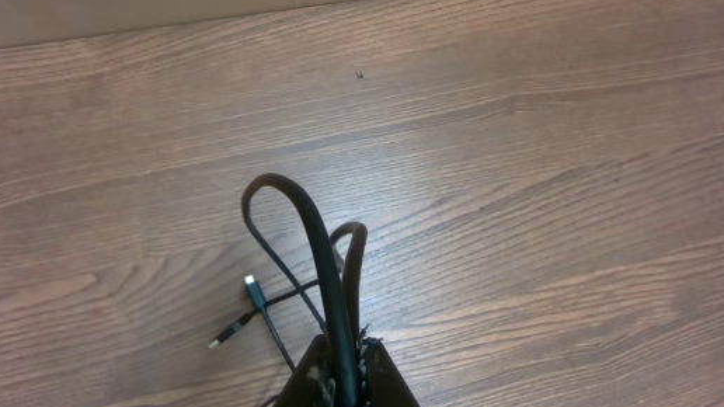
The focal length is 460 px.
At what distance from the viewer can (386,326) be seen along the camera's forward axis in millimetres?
466

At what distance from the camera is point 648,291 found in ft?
1.701

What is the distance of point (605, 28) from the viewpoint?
1.930 feet

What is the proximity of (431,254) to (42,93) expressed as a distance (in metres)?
0.441

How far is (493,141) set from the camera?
529 mm

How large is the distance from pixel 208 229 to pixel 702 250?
1.850ft

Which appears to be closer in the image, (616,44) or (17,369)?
(17,369)

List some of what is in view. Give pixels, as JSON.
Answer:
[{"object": "black cables", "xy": [327, 289]}]

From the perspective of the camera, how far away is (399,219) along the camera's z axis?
0.492m

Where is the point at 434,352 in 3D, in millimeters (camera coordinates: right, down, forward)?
(73, 152, 468)

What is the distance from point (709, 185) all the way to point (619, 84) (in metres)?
0.164

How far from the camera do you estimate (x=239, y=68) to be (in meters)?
0.502

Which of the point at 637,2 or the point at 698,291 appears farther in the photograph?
the point at 637,2

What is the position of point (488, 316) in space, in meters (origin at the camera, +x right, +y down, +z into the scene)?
(0.134, 0.119, 0.484)

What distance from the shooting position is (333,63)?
520 mm

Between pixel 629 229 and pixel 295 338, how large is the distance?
1.306 feet

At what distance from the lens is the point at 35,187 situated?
443 millimetres

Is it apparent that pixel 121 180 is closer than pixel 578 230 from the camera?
Yes
